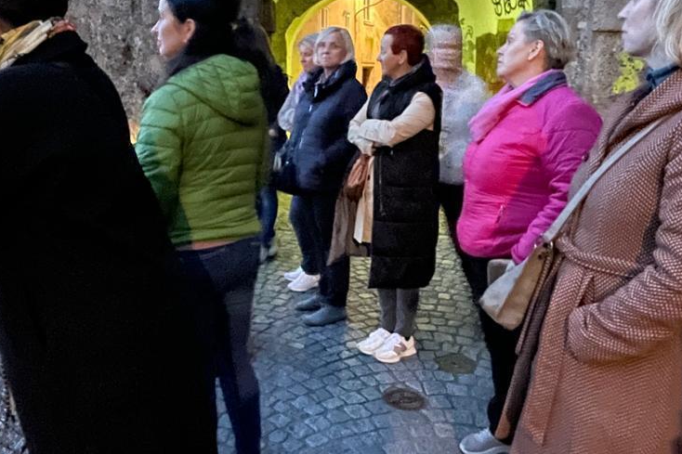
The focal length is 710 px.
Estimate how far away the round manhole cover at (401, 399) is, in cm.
363.1
